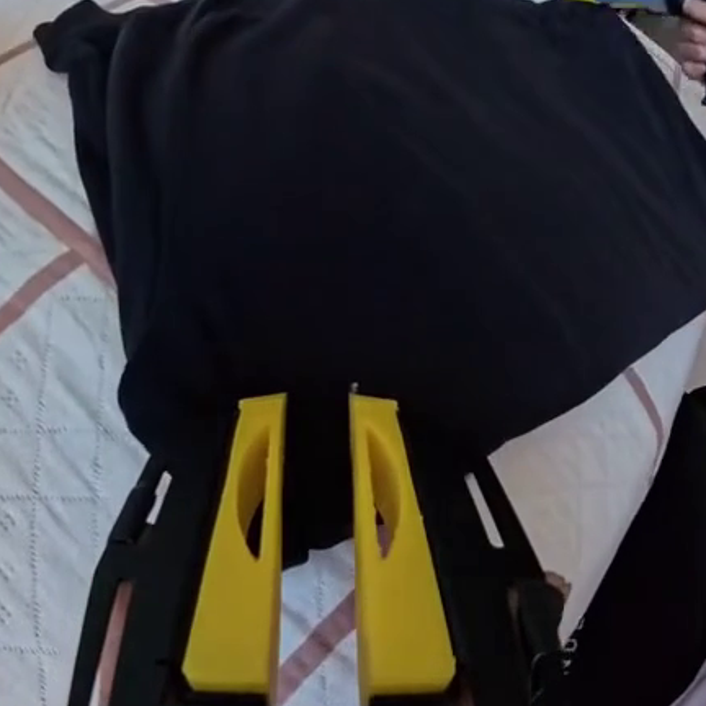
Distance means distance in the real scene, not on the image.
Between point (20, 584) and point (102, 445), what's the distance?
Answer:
approximately 6.7 cm
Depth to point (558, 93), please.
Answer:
approximately 34.0 cm
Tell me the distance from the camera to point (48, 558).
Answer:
approximately 14.0 cm
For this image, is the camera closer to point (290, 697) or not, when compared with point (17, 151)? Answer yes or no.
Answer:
yes
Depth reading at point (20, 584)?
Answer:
approximately 13.3 cm
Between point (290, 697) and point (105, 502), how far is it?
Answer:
approximately 10.8 cm
